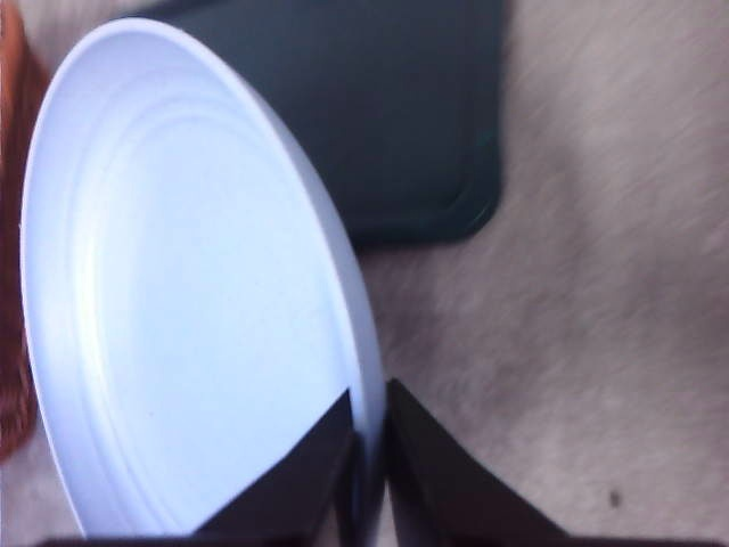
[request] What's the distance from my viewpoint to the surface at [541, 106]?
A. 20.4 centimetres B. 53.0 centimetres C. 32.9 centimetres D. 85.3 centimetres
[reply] A
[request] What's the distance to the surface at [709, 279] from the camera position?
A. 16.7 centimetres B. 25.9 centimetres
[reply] A
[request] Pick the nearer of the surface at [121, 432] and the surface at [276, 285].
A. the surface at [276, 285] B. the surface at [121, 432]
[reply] A
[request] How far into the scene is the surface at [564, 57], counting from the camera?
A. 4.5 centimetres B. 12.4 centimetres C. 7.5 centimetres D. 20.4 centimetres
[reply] D
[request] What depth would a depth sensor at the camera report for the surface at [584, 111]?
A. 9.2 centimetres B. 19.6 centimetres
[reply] B
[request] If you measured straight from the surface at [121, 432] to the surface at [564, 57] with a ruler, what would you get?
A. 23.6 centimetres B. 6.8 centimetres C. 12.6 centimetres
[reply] A
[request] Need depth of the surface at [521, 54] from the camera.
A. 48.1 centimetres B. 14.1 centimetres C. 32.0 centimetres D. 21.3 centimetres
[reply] D
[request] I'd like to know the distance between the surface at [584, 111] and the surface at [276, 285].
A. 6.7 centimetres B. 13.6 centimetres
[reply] B
